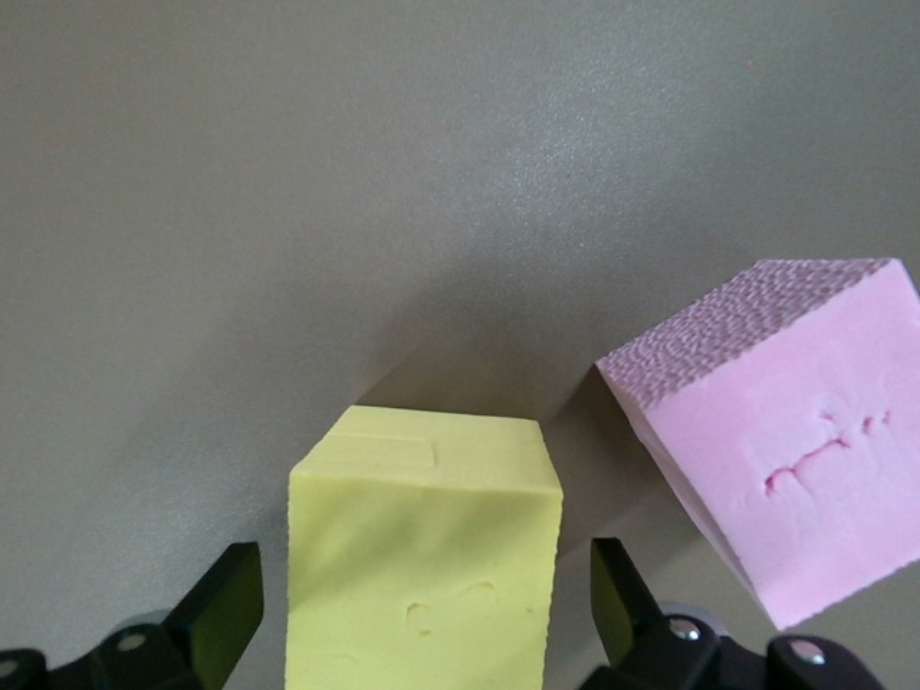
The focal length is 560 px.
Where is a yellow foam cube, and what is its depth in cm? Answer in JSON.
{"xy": [426, 513], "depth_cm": 12.5}
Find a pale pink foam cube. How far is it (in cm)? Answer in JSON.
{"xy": [771, 398], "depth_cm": 11.8}
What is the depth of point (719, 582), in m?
0.19
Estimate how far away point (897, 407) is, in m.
0.12
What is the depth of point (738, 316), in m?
0.14
